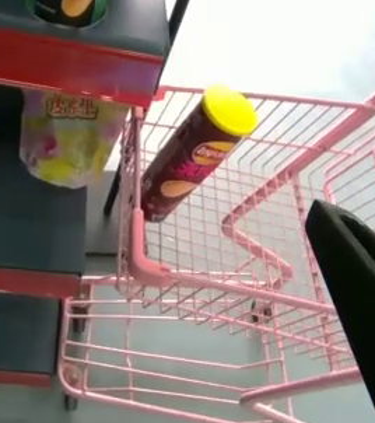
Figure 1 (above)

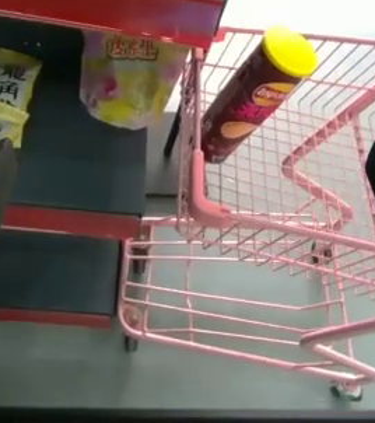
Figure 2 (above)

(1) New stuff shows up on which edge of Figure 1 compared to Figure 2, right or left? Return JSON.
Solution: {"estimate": "right"}
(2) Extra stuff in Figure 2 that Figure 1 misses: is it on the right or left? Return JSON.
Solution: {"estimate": "left"}
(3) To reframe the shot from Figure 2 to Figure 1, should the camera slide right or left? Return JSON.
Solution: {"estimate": "right"}
